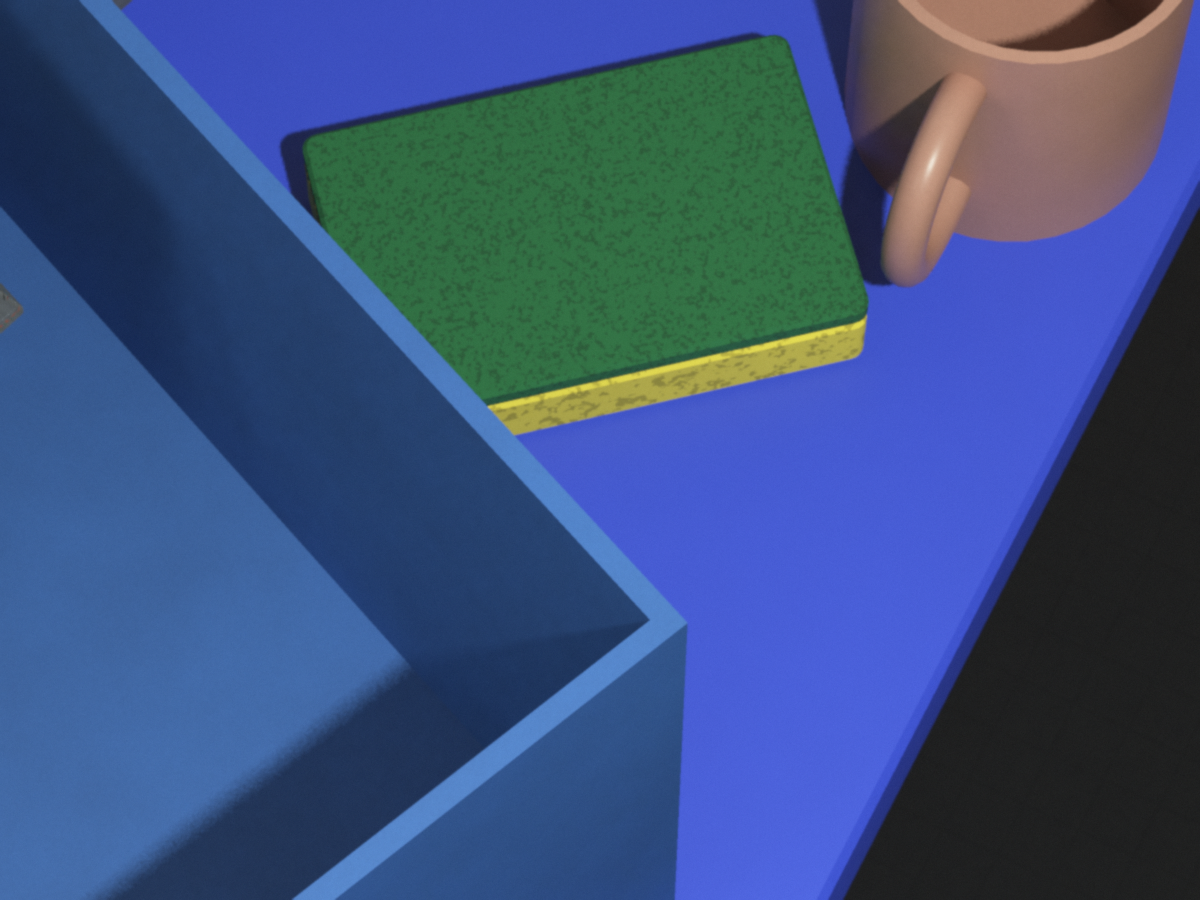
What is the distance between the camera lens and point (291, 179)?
3.384ft

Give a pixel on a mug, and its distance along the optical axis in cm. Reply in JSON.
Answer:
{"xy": [1006, 114], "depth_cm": 97.2}

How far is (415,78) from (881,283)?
0.12m

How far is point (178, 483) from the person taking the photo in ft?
3.26

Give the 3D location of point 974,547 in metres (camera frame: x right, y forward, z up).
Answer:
(0.084, 0.992, -0.022)

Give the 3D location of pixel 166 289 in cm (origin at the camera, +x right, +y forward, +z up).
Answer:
(-9.2, 94.3, 3.4)

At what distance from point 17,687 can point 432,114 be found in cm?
16.0

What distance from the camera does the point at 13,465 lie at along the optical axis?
997mm

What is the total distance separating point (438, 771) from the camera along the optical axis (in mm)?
966

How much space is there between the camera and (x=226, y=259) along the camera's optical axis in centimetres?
88.6

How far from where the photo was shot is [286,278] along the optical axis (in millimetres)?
858

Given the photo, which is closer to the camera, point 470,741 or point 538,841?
point 538,841

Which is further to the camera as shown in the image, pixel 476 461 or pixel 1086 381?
pixel 1086 381

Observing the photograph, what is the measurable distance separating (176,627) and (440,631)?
0.08 meters

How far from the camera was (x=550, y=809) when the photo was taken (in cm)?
82.6

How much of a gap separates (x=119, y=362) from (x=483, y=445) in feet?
0.69

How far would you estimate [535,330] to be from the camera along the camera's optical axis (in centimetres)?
98.7
